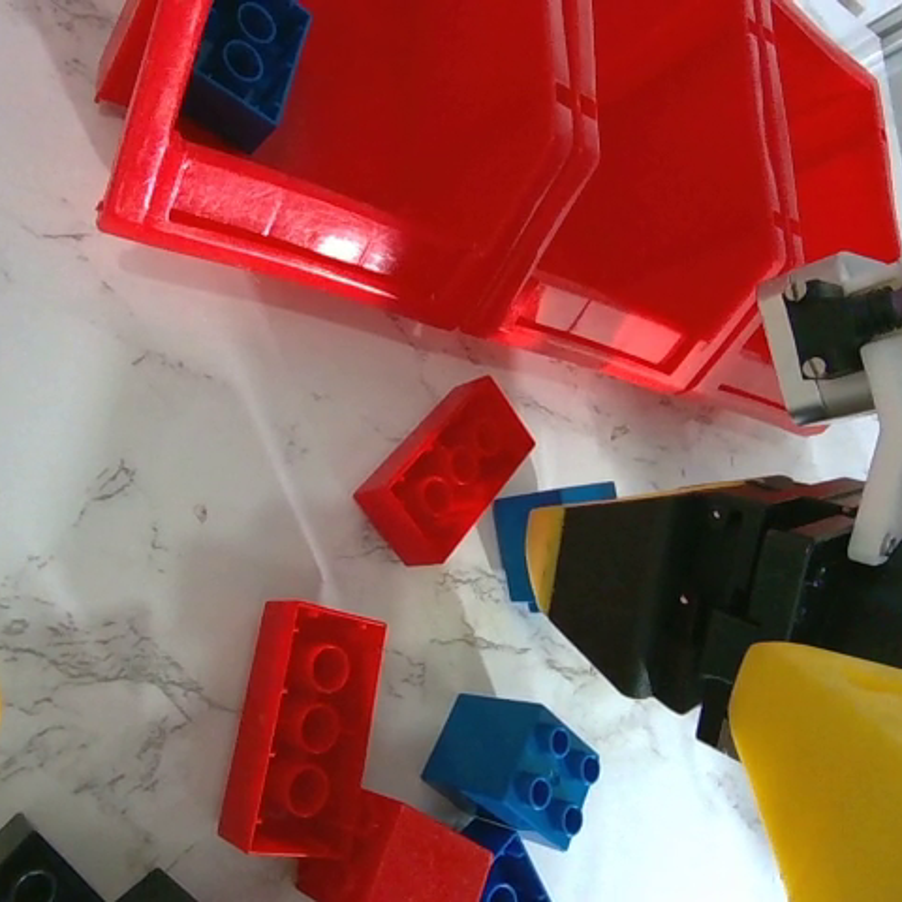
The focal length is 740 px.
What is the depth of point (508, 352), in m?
0.299
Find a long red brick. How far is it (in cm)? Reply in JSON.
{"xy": [303, 724], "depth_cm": 20.1}
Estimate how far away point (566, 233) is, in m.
0.328
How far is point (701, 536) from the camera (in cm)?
19.9
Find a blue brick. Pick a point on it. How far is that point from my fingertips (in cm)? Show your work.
Where the fingertips would meet: at (363, 677), depth ≈ 9.5 cm
Blue brick: at (512, 762), depth ≈ 21.8 cm
Forward = object depth − fingertip depth = 21.8 − 9.5 = 12.3 cm
Right of the fingertips ≈ 4.5 cm
Down from the fingertips ≈ 6.4 cm
Total distance = √(forward² + right² + down²) = √(12.3² + 4.5² + 6.4²) = 14.6 cm
